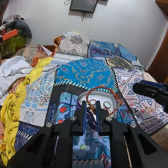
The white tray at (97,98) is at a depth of 0.198 m.
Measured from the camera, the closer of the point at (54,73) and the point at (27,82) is the point at (54,73).
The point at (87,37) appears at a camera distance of 1.262 m.
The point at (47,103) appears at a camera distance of 0.196 m.
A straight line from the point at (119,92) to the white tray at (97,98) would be 0.101 m long.
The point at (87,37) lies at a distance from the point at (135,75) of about 1.272 m.
